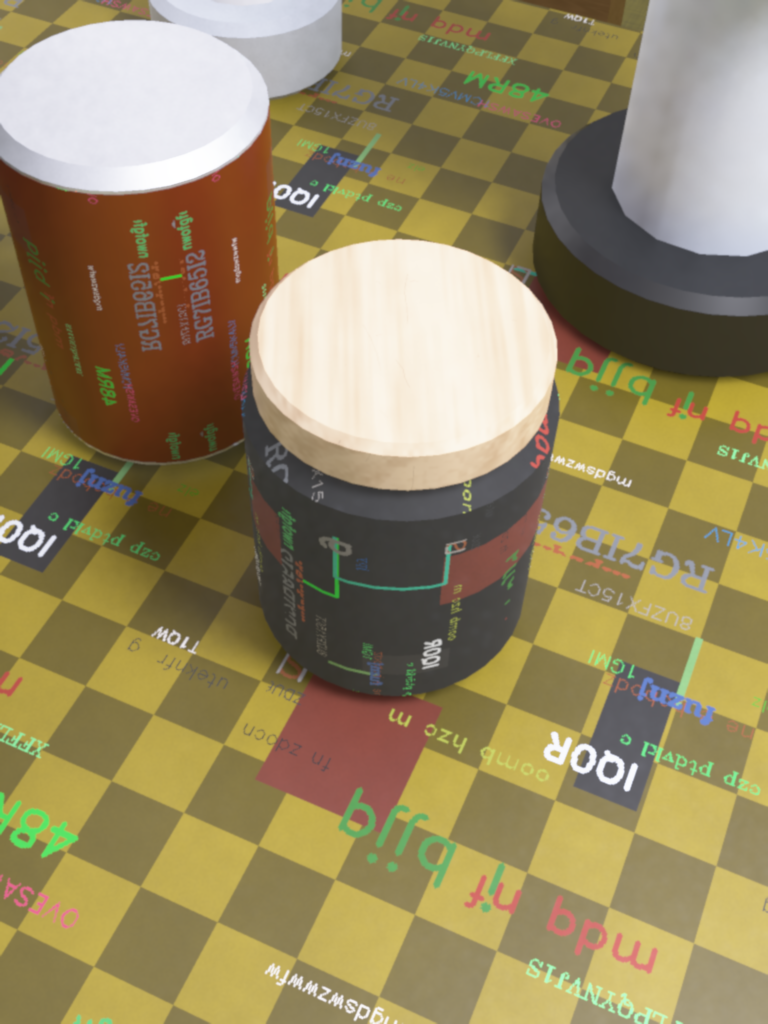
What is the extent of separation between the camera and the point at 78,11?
1.803 feet

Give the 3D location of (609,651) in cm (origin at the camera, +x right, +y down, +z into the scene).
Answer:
(6.3, 3.9, 35.1)

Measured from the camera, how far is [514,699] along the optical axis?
0.340 meters

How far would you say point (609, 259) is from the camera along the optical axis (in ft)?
1.316

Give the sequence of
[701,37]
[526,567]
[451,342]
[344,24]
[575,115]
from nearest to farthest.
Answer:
[451,342], [526,567], [701,37], [575,115], [344,24]

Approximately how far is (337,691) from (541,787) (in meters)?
0.060

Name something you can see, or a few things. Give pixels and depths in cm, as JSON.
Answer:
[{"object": "can", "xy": [141, 230], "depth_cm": 31.4}]

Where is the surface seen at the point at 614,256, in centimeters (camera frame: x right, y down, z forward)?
(7.4, -8.2, 40.2)

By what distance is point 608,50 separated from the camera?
1.773 ft

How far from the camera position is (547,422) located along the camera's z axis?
11.42 inches

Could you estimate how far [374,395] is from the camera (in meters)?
0.270

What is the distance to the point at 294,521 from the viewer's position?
11.36 inches

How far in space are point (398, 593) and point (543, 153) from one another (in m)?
0.261

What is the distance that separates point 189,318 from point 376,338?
8.0 cm

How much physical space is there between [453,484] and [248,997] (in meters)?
0.128

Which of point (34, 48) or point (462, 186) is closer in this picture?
point (34, 48)

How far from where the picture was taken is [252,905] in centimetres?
30.3

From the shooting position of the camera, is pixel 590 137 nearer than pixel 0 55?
Yes
